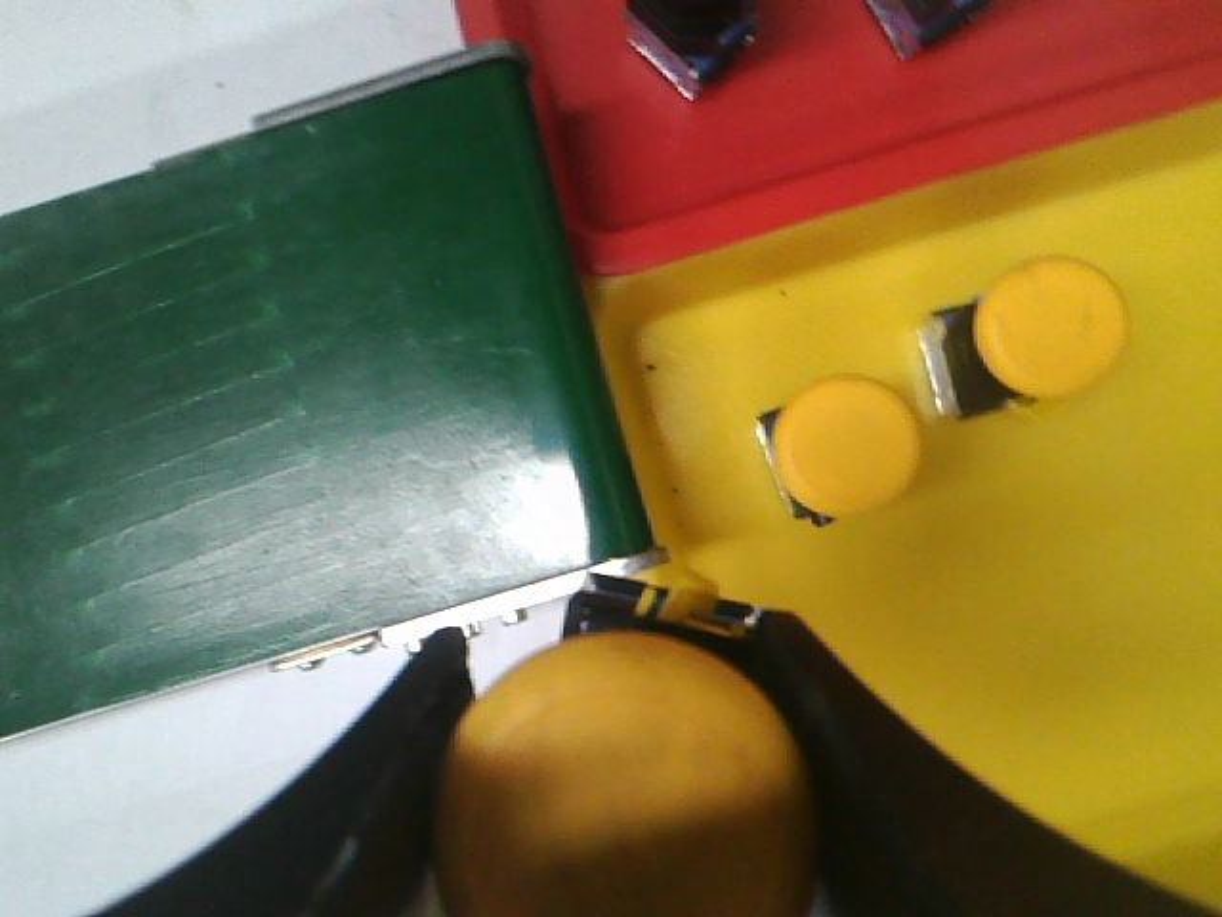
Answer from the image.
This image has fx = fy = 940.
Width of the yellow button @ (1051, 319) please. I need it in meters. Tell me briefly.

Looks like 0.036 m.

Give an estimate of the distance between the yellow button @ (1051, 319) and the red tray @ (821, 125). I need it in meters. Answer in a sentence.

The distance is about 0.121 m.

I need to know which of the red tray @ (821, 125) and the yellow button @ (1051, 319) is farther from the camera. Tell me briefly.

The red tray, by depth.

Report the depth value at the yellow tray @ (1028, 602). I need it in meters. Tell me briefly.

About 0.311 m.

